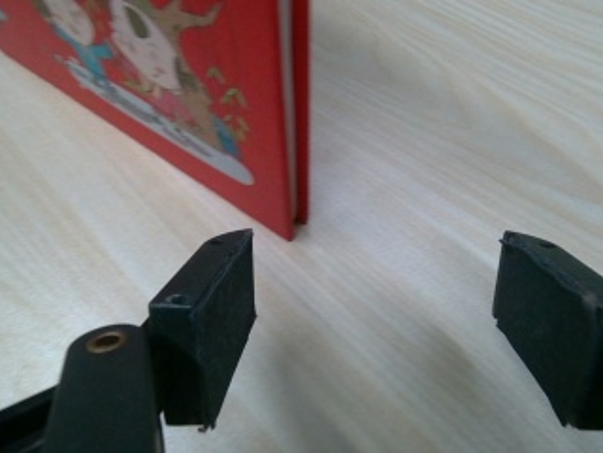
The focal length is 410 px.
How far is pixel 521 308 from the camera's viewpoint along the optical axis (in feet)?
0.272

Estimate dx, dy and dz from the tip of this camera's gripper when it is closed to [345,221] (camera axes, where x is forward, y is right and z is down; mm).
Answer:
(27, -3, -8)

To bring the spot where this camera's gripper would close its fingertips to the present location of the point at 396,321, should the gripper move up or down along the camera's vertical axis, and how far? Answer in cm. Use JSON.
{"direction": "down", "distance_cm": 2.2}

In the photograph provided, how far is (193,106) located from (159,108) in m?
0.020

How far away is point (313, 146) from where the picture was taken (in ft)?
0.512

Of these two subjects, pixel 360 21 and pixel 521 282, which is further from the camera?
pixel 360 21

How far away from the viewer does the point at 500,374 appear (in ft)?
0.358

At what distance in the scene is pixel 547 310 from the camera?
0.074 metres

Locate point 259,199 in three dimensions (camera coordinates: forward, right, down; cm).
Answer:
(12.8, -1.3, -0.8)

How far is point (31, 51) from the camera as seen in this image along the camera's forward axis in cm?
16.9

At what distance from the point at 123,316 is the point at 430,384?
0.298ft

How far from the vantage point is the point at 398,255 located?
0.427ft

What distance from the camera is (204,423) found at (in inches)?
2.76

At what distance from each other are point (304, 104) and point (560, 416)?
0.084 meters

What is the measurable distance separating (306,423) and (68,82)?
0.152 meters

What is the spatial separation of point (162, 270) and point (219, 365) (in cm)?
6.6

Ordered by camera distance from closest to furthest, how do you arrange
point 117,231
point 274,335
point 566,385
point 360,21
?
1. point 566,385
2. point 274,335
3. point 117,231
4. point 360,21

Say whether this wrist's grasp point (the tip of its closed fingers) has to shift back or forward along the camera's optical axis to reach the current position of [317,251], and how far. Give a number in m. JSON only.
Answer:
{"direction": "forward", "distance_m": 0.022}

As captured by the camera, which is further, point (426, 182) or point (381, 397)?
point (426, 182)

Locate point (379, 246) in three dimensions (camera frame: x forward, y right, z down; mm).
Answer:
(132, 26, 6)

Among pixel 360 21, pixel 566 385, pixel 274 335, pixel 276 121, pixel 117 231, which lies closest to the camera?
pixel 566 385

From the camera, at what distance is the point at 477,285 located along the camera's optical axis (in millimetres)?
123

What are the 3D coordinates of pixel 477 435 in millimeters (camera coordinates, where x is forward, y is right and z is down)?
(102, 46, 54)

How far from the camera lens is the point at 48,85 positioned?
18.2 cm

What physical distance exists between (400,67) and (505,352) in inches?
4.94

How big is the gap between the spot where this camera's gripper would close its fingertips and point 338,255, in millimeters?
21

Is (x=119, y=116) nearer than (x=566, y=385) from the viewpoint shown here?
No
